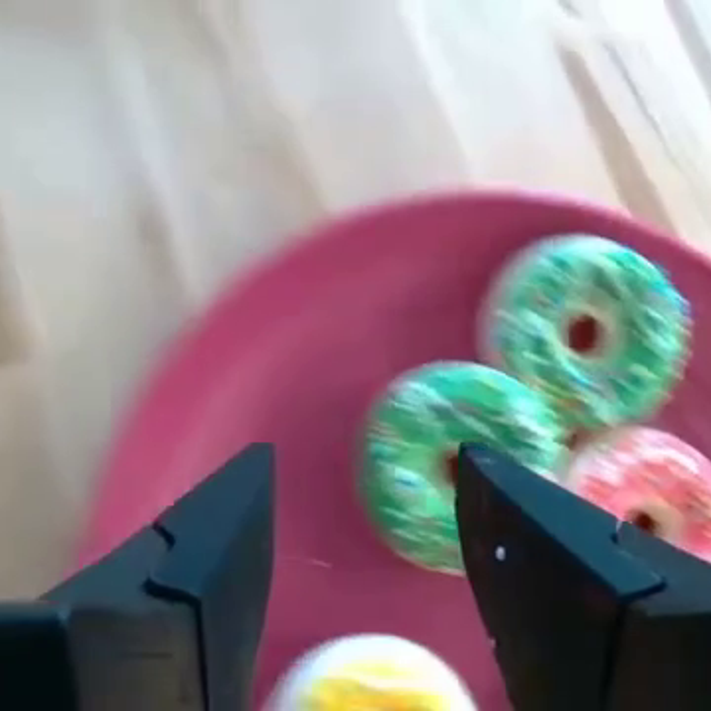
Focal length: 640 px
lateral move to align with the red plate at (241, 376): 2.7 centimeters to the left
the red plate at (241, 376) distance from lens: 16.5 centimeters
